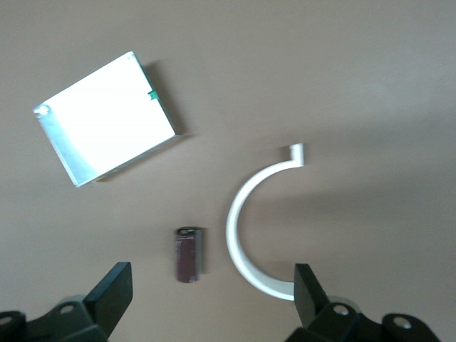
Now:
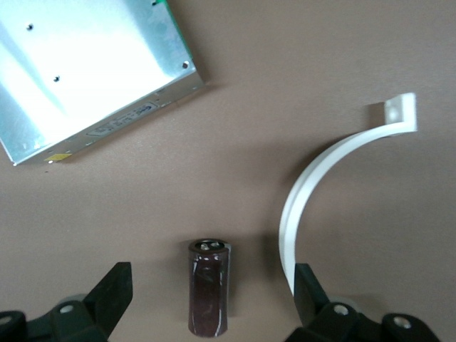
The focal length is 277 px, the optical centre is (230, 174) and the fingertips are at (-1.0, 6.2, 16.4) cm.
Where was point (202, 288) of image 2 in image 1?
[182, 255]
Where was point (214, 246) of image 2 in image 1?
[190, 231]
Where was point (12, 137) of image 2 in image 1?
[76, 172]
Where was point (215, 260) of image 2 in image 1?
[189, 239]
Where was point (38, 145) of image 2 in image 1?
[90, 176]
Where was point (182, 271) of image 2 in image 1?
[171, 244]
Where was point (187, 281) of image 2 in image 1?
[175, 251]
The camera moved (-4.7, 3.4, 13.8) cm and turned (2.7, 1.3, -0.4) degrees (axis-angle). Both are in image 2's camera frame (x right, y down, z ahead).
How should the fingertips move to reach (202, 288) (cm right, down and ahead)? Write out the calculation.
Same point in image 1: (182, 255)
Lens distortion: small
With the camera's turn undone = (182, 255) rotated by (-2.7, -1.3, 0.4) degrees = (174, 269)
Parallax in x = 174 − 202 = -28 px
Pixels from centre = 174 − 230 = -56 px
Depth = (focal length × move right − pixels from centre × move ahead) / parallax = (277 × (-4.7) − (-56) × 13.8) / (-28) = (-1301.9 − (-772.8)) / (-28) = -529.1 / (-28) = 18.9 cm
Right of the camera = (x − centre x) × depth / focal length = (202 − 230) × 18.9 / 277 = -1.9 cm
Down from the camera = (y − centre y) × depth / focal length = (288 − 174) × 18.9 / 277 = 7.8 cm
From the fingertips = (right, down, depth) − fingertips = (-1.9, 7.8, 18.9) − (-1.0, 6.2, 16.4) = (-0.9, 1.6, 2.5) cm
If I closed now, would that point be between the fingertips? no
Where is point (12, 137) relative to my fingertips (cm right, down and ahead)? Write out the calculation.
Same point in image 1: (76, 172)
Lens distortion: small
With the camera's turn undone = (76, 172) rotated by (-2.7, -1.3, 0.4) degrees = (68, 184)
Parallax in x = 68 − 12 = 56 px
Pixels from centre = 68 − 230 = -162 px
Depth = (focal length × move right − pixels from centre × move ahead) / parallax = (277 × (-4.7) − (-162) × 13.8) / 56 = (-1301.9 − (-2235.6)) / 56 = 933.7 / 56 = 16.7 cm
Right of the camera ≈ -13.3 cm
Down from the camera ≈ -2.3 cm
From the fingertips = (right, down, depth) − fingertips = (-13.3, -2.3, 16.7) − (-1.0, 6.2, 16.4) = (-12.3, -8.5, 0.3) cm
If I closed now, would that point be between the fingertips? no
